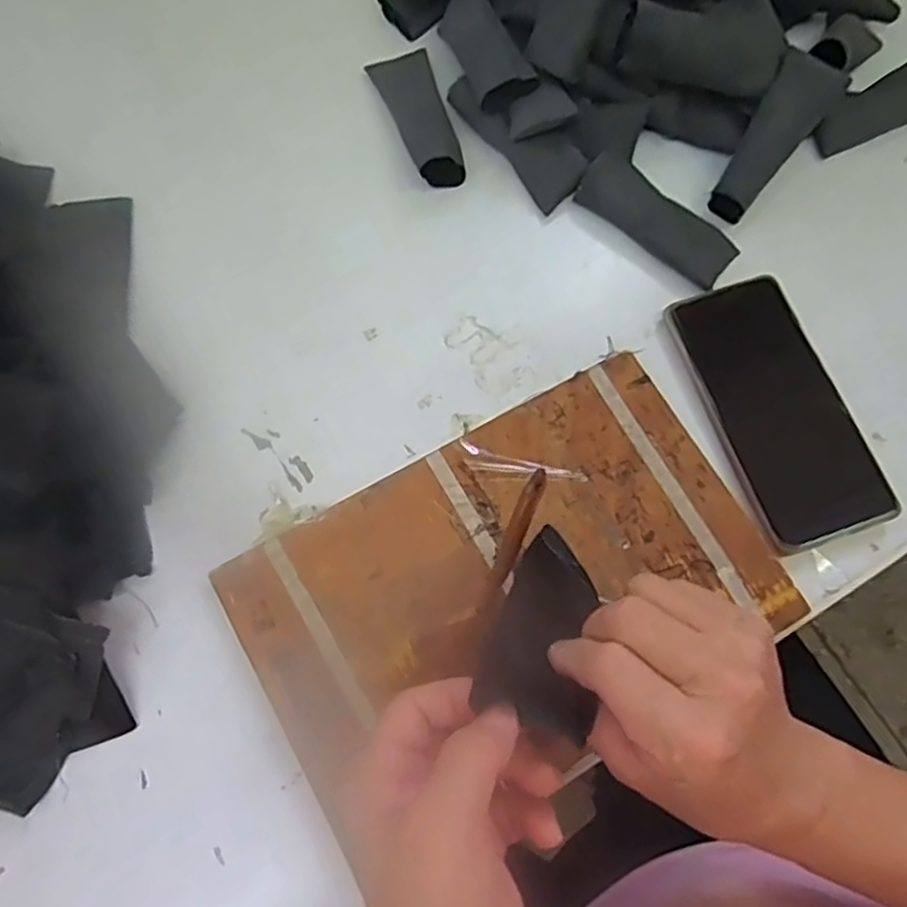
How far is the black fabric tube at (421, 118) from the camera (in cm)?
45.7
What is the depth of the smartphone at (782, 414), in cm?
40.9
